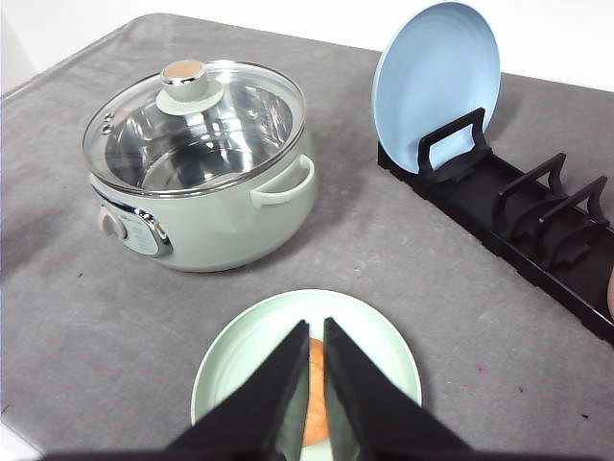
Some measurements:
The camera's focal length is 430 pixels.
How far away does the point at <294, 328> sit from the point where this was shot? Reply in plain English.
The depth of the point at <294, 328> is 0.119 metres.
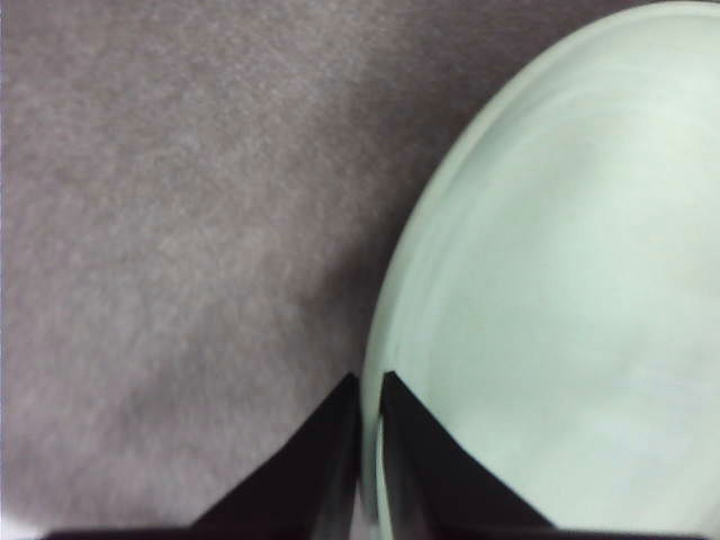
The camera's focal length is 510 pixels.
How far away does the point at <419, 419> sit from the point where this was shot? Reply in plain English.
The depth of the point at <419, 419> is 0.099 metres.
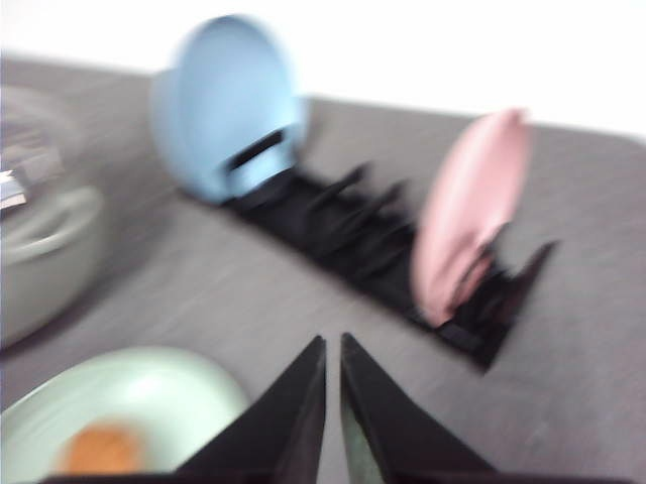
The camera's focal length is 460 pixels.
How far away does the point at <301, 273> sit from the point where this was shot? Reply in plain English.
The depth of the point at <301, 273> is 0.496 metres.
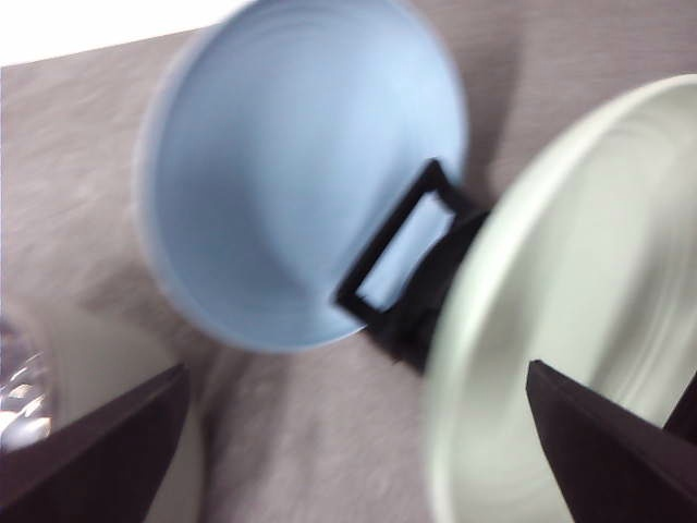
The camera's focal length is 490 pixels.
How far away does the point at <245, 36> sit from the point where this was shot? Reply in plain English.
The depth of the point at <245, 36> is 0.235 metres.
